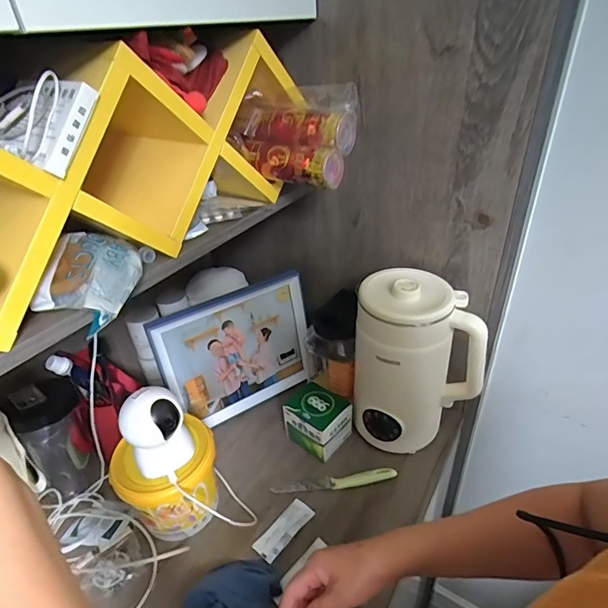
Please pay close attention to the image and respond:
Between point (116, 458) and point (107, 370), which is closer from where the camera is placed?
point (116, 458)

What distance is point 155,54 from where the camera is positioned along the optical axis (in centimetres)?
40.3

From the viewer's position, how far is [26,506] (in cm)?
26.0

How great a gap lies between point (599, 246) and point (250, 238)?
22.17 inches

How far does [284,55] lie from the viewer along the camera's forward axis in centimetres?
56.7

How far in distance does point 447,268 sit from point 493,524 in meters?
0.344

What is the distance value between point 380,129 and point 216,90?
229 mm

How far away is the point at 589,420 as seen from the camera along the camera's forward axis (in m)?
0.694

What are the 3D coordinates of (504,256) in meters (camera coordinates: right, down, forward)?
(0.273, -0.065, 0.568)

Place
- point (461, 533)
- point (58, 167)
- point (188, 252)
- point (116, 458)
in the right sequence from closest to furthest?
1. point (58, 167)
2. point (461, 533)
3. point (188, 252)
4. point (116, 458)

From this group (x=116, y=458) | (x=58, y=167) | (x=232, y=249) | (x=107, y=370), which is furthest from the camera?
(x=232, y=249)

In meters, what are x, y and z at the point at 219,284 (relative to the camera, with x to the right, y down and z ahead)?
(-0.172, -0.040, 0.843)

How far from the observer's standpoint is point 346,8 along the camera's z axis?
0.512 metres

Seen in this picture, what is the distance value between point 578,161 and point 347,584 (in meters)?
0.528

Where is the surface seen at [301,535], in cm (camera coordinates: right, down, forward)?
(-0.4, 32.4, 58.2)

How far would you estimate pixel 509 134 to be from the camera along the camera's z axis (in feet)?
1.579

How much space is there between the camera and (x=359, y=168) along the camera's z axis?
23.45 inches

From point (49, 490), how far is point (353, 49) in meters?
0.747

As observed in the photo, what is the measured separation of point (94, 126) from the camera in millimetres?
350

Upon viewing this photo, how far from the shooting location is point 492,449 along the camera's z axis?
768mm

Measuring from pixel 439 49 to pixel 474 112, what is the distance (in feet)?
0.269

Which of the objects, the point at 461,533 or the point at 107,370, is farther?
the point at 107,370

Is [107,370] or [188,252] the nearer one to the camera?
[188,252]
